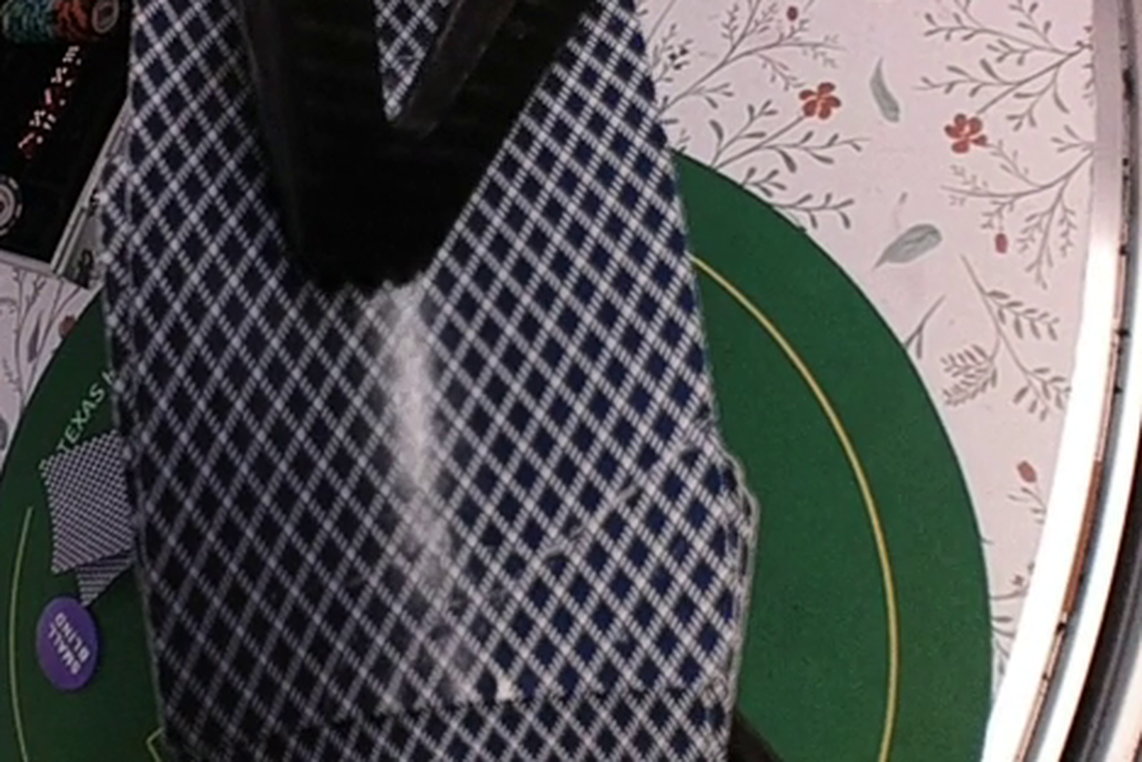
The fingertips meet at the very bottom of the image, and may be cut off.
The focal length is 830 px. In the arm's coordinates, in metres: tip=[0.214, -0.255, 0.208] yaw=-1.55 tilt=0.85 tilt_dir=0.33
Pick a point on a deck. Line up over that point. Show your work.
Deck: pixel (432, 561)
Spot straight below the gripper: (476, 747)
Offset right in the picture ≈ 0.004 m
Offset up in the picture ≈ 0.022 m
Picture right, in the arm's axes = (cos(yaw), sin(yaw)) = (cos(-1.55), sin(-1.55)) = (0.021, -1.000)
Picture up, in the arm's axes = (-sin(yaw), cos(yaw)) = (1.000, 0.021)
Move = offset right × picture right + offset up × picture up = 0.004 × (0.021, -1.000) + 0.022 × (1.000, 0.021) = (0.022, -0.004) m
Goal = tip + move = (0.214, -0.255) + (0.022, -0.004) = (0.236, -0.259) m
Length of the move = √(0.022² + (-0.004)²) = 0.022 m
Already lined up (within 0.02 m)? 0.022 ≥ 0.02, so no
